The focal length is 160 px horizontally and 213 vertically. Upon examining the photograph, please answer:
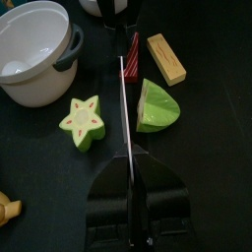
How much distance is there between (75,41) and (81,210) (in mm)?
147

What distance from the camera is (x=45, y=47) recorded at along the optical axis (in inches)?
9.14

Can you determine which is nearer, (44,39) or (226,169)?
(226,169)

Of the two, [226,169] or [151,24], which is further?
[151,24]

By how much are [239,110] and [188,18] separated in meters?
0.146

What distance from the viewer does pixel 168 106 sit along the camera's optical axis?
16.5 cm

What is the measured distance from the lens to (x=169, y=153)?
16.9cm

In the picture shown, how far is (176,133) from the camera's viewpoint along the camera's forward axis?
0.178m

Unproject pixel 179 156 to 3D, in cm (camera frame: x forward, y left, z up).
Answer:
(16.7, -5.8, -2.3)

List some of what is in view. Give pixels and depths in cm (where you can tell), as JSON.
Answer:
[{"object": "white pot", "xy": [34, 54], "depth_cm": 23.0}, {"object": "cleaver", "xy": [123, 108]}, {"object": "green wedge", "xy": [157, 106], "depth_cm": 16.5}]

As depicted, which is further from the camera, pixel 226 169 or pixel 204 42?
pixel 204 42

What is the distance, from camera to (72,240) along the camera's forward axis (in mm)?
145

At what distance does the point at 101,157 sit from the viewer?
0.174 m

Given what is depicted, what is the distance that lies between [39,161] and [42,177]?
1.6cm

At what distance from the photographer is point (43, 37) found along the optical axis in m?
0.230

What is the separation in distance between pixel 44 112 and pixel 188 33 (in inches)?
9.09

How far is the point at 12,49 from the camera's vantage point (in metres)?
0.215

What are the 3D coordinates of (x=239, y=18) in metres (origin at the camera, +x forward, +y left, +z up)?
(0.246, -0.182, 0.131)
